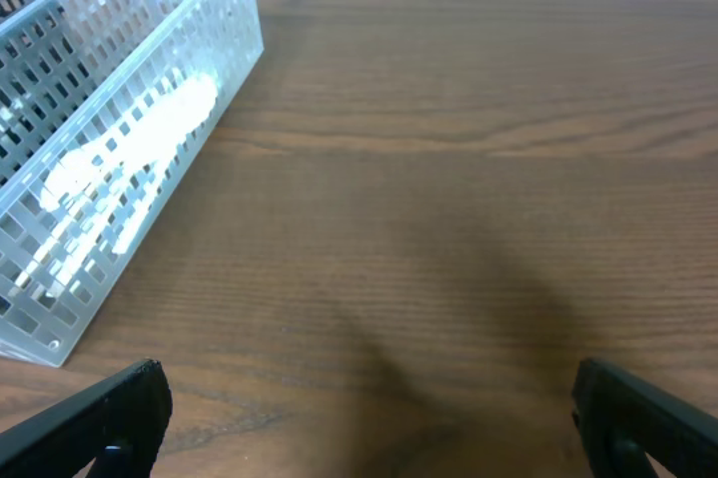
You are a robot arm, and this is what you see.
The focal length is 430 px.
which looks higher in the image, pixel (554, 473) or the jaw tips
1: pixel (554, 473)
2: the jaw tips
2
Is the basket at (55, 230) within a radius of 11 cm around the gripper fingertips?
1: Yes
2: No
2
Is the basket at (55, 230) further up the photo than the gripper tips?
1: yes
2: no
1
